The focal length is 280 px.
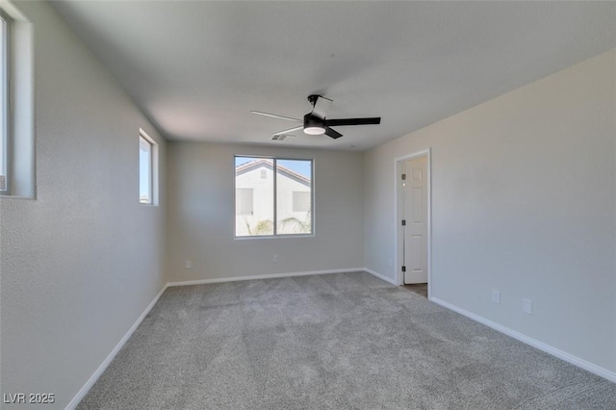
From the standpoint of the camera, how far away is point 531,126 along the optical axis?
2.60m

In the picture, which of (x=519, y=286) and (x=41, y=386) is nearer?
(x=41, y=386)

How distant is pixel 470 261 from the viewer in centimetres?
327

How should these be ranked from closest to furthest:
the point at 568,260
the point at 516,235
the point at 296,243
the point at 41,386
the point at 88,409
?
the point at 41,386 < the point at 88,409 < the point at 568,260 < the point at 516,235 < the point at 296,243

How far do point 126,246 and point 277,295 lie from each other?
2106 millimetres

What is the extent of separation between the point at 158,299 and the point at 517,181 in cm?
453

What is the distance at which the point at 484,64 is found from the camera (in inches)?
87.2

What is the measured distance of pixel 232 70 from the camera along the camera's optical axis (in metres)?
2.30

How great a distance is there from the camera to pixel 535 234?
2578 millimetres

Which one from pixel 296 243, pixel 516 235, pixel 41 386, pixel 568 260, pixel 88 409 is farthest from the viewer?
pixel 296 243

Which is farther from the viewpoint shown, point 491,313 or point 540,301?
point 491,313

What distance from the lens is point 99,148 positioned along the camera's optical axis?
215 cm

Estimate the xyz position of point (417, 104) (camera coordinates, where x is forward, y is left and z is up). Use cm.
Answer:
(307, -119, 109)

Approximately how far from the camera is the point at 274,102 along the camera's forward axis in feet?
9.71

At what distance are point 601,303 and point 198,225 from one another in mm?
4869

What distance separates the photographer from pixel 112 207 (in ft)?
7.84

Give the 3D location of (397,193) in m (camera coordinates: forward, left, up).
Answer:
(4.61, -1.47, 0.18)

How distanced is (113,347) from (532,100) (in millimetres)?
4288

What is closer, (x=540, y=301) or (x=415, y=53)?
(x=415, y=53)

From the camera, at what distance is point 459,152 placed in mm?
3395

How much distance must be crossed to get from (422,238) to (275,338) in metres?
3.11

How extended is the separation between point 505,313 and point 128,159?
4066 millimetres

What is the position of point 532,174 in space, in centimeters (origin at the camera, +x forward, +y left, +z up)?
(260, -207, 28)
